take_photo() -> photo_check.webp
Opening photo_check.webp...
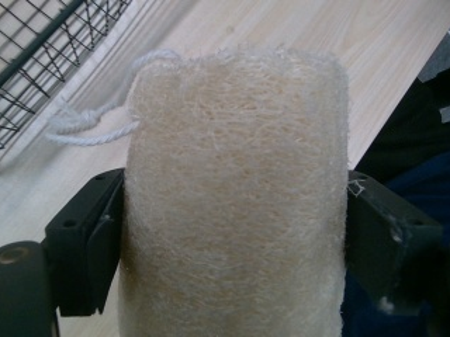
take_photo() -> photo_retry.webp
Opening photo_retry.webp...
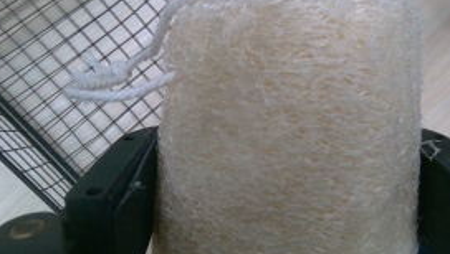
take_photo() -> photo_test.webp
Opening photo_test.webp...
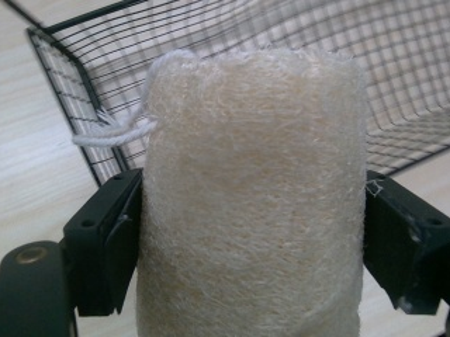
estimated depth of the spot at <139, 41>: 23.1 centimetres
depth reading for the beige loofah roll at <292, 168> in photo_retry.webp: 6.8 centimetres
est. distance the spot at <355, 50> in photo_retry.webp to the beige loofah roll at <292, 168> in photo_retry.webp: 2.5 centimetres
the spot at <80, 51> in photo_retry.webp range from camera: 26.1 centimetres
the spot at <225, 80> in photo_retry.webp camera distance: 7.1 centimetres
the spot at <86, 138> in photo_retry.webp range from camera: 26.0 centimetres
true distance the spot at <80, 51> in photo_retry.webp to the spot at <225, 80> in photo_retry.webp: 22.0 centimetres
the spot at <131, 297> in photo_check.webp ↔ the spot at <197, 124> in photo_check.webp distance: 5.0 centimetres
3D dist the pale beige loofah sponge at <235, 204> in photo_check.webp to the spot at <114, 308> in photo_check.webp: 17.5 centimetres
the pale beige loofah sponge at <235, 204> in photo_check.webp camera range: 7.0 centimetres
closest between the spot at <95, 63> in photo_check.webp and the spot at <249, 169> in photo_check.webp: the spot at <249, 169> in photo_check.webp
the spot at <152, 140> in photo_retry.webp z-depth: 9.1 centimetres
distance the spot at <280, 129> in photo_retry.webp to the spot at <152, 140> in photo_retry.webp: 3.7 centimetres
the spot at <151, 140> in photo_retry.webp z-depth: 9.0 centimetres
